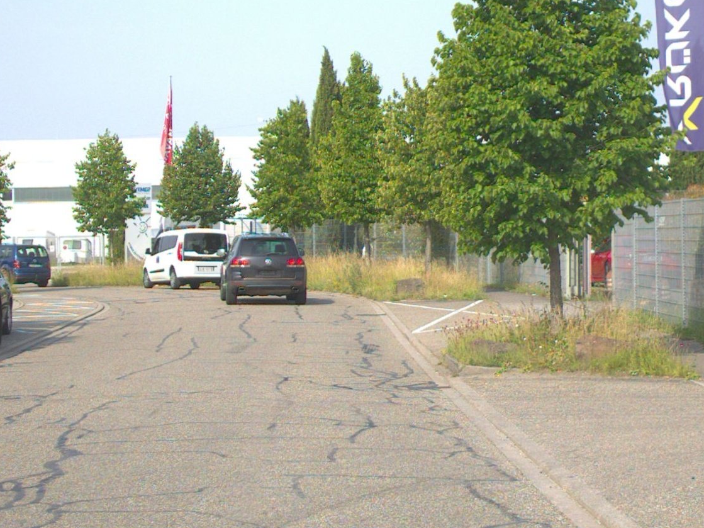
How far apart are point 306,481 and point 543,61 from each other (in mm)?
12481

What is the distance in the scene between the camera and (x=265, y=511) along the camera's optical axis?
1304cm

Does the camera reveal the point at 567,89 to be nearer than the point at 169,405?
No

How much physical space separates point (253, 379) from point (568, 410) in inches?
231

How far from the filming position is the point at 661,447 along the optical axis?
16.6m

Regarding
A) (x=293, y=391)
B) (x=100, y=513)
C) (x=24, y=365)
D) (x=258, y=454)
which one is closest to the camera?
(x=100, y=513)

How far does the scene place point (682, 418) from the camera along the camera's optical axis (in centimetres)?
1892

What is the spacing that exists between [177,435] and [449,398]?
5116mm

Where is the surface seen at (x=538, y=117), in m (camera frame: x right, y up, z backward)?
(2.25, 1.76, -26.05)

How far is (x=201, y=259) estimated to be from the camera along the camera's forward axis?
65.0 m

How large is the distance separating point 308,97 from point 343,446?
51674 millimetres

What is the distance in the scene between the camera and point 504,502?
13737 millimetres

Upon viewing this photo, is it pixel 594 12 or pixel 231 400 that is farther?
pixel 594 12

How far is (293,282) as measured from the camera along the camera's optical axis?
50.4m

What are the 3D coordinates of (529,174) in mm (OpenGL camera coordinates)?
(2176, 1092, -26448)

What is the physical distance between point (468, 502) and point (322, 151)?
5520 cm

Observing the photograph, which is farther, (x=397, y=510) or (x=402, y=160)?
(x=402, y=160)

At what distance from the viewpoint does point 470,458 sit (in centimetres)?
1652

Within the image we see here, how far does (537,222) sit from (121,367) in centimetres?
607

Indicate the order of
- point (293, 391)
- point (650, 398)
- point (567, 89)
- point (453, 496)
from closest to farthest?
point (453, 496) → point (650, 398) → point (293, 391) → point (567, 89)

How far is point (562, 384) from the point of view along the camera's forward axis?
927 inches

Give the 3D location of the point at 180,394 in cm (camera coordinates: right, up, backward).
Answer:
(-186, -140, -2337)

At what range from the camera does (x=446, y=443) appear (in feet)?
58.1
